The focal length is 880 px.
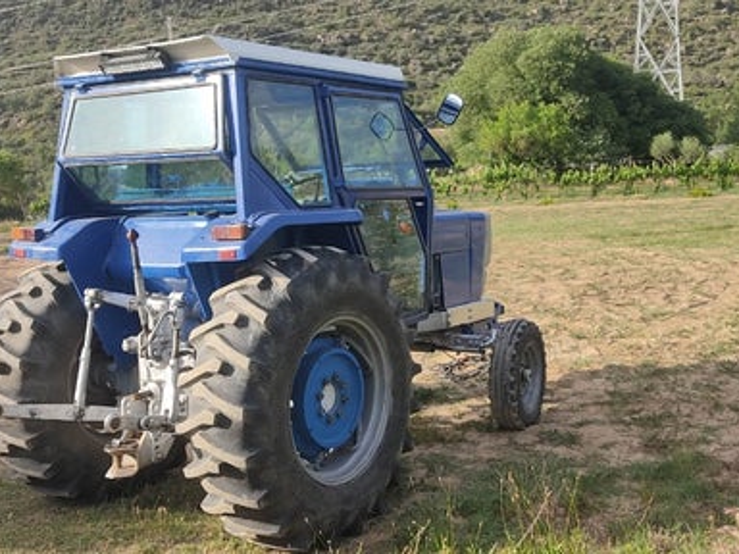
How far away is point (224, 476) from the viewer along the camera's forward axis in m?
3.96

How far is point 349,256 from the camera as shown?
4.55 m

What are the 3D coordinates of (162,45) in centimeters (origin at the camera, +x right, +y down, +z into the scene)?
(-105, -118, 455)

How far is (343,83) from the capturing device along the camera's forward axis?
17.6ft

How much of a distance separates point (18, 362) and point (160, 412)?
41.6 inches

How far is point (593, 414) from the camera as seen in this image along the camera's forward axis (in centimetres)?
675

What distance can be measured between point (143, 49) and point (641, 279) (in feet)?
33.4

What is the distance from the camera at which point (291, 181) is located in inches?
193

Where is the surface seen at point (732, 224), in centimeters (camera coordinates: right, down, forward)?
(884, -129, 2108)

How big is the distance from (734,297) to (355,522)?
8431 mm

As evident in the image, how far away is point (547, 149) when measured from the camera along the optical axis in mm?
50311

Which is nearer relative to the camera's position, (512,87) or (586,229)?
(586,229)

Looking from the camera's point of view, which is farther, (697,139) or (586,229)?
(697,139)

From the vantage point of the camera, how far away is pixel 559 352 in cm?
889

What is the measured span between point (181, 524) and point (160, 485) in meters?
0.75

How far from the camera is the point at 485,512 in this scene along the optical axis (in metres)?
4.77

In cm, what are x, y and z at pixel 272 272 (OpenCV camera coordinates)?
(-46, -2, 424)

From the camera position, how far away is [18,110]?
7891 centimetres

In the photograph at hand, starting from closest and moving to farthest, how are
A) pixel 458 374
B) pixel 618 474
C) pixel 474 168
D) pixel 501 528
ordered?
pixel 501 528 → pixel 618 474 → pixel 458 374 → pixel 474 168

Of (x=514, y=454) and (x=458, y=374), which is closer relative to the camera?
(x=514, y=454)

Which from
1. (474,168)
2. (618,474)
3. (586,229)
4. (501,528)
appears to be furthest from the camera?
(474,168)

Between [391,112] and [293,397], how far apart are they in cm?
227

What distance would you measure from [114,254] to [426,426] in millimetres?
2797
